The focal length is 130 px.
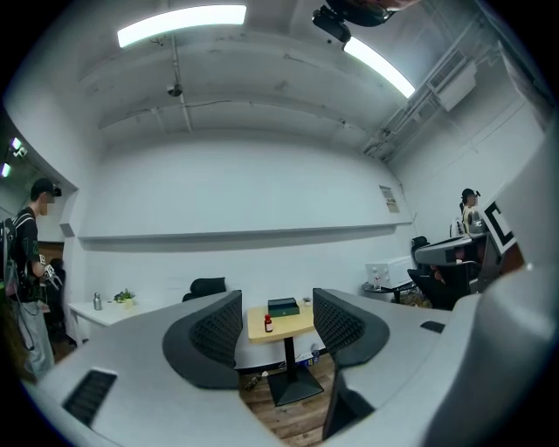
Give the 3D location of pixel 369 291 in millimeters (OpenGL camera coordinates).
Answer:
(930, -702, -1147)

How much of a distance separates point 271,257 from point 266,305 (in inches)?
18.97

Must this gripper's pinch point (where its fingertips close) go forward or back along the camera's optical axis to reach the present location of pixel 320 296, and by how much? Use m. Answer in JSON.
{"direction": "back", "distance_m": 0.026}

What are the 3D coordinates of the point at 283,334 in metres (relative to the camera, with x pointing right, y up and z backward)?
(0.018, -0.637, -0.631)

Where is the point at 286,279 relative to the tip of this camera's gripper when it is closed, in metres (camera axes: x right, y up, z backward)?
(0.053, -0.526, -1.208)

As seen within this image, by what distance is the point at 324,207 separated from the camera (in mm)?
1570

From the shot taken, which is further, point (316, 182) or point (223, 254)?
point (316, 182)

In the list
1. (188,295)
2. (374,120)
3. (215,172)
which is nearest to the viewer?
(188,295)

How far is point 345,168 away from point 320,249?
4.869 ft

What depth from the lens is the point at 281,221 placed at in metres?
1.36

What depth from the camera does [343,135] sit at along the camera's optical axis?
209.3 centimetres

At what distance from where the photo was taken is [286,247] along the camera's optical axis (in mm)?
1443

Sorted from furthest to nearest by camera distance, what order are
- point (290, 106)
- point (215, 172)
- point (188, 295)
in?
point (290, 106)
point (215, 172)
point (188, 295)

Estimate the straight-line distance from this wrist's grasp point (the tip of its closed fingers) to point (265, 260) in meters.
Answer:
1.28

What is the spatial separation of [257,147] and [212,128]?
33.42 inches

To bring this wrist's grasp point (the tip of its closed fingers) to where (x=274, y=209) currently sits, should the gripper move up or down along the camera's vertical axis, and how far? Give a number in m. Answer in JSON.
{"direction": "up", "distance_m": 0.218}

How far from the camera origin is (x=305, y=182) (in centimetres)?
165.1

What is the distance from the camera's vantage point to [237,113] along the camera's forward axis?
1564 millimetres

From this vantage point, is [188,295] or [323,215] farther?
[323,215]

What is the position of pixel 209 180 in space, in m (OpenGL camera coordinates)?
(-0.802, 0.501, -1.348)

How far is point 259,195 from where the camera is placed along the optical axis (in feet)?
4.66

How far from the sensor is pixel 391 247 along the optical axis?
1.85 meters

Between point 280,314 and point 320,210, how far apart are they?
3.820 ft

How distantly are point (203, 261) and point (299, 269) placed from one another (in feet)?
3.27

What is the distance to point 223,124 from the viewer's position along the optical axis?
1672mm

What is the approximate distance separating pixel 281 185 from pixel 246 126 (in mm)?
1254

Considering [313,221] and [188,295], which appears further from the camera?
[313,221]
